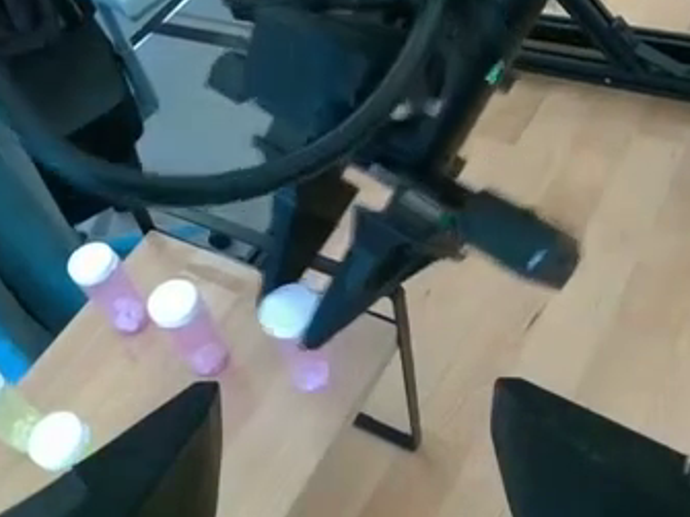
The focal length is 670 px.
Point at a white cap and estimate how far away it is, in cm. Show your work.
Pixel: (62, 435)
Opposite edges: (37, 463), (81, 420)
Apparent size = √((81 − 37)² + (463 − 420)²) = 62 px
Actual size ≈ 2.7 cm
Depth = focal length × actual size ÷ apparent size = 670 × 2.7 ÷ 62 = 29.2 cm
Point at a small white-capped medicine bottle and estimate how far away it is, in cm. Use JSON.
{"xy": [287, 309], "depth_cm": 30.0}
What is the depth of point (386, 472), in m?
0.48
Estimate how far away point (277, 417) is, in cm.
35.8
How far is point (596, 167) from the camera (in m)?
0.60
